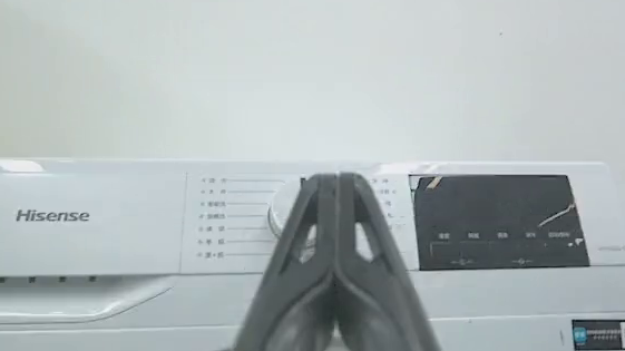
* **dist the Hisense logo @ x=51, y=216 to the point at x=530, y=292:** 15.5 inches
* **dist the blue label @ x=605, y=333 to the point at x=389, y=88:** 21.6 inches
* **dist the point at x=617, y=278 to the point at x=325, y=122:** 21.2 inches
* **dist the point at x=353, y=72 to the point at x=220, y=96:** 8.9 inches
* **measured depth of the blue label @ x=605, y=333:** 17.6 inches
